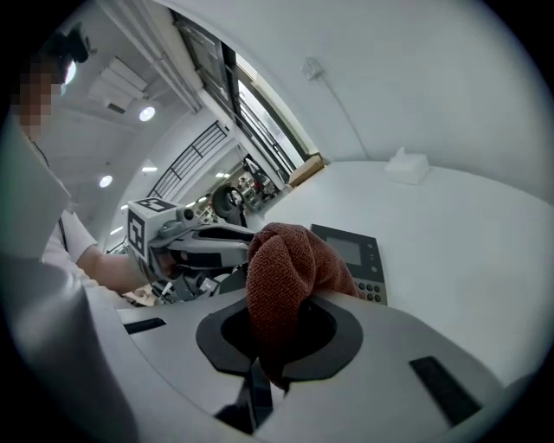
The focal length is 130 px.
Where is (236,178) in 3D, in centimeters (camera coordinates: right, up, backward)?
(-149.0, 136.8, -416.0)

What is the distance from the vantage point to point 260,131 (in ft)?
6.95

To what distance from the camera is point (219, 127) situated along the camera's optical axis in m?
3.74

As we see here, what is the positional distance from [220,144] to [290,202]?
4481 millimetres

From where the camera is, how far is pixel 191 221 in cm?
17.4

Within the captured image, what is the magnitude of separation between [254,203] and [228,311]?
3.94 meters

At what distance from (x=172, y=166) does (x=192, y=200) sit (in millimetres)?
1494

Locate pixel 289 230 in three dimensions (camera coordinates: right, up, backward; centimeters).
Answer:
(0.5, -0.7, -8.3)

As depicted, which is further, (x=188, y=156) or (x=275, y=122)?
(x=188, y=156)

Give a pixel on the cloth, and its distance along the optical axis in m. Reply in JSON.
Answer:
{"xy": [282, 269], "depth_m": 0.066}

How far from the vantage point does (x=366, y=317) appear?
0.162 ft

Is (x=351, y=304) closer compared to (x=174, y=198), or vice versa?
(x=351, y=304)

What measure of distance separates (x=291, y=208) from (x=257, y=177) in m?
3.20

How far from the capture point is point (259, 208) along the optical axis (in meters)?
3.90

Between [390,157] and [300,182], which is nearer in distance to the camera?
[390,157]

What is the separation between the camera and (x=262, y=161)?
11.676 feet

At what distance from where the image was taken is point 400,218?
0.754ft

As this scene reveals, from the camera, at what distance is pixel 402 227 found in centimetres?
21.3
